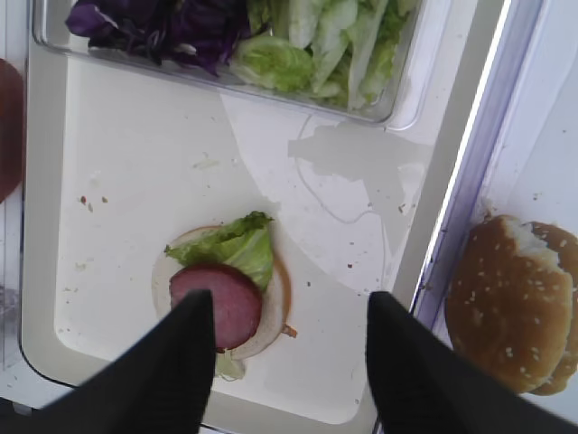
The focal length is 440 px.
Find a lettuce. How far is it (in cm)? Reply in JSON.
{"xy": [239, 244], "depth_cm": 26.0}
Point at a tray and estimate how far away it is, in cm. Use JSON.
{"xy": [422, 32], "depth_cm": 24.2}
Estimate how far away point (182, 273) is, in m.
0.269
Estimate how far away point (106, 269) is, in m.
0.314
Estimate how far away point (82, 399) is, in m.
0.070
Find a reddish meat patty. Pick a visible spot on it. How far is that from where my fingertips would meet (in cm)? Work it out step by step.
Where the fingertips would meet: pixel (290, 325), depth: about 11.9 cm
Reddish meat patty: pixel (237, 303), depth: about 26.7 cm
Ahead = object depth - fingertip depth = 26.7 - 11.9 = 14.8 cm
Right of the fingertips: about -3.2 cm
Down from the fingertips: about 2.8 cm
Distance = sqrt(ahead^2 + right^2 + down^2) = sqrt(14.8^2 + (-3.2)^2 + 2.8^2) = 15.4 cm
